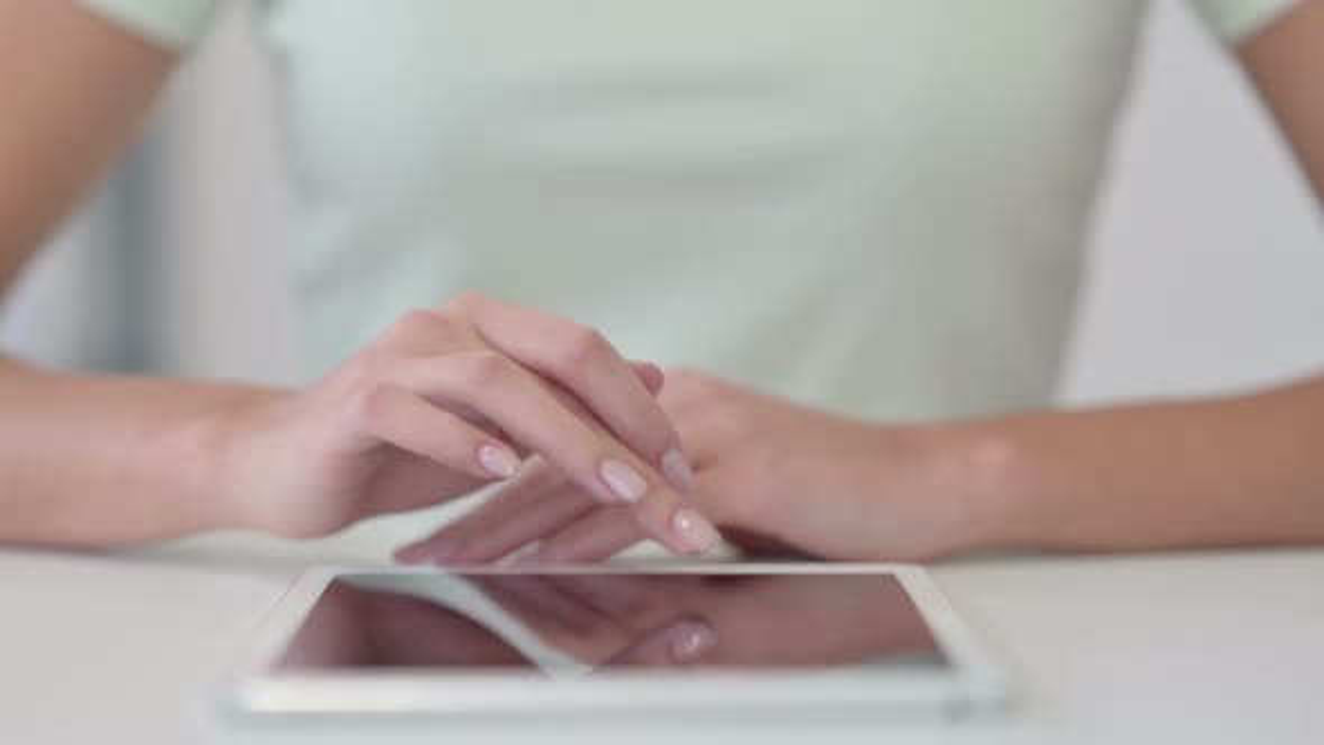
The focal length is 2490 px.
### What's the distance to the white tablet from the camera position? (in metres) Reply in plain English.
The camera is 0.793 meters from the white tablet.

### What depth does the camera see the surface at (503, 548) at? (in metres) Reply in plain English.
The depth is 1.005 meters.

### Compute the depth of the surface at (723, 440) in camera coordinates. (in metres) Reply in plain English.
Maybe 1.043 meters.

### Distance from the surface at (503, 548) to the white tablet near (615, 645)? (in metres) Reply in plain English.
That's roughly 0.219 meters.

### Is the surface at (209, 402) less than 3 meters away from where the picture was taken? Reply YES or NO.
YES

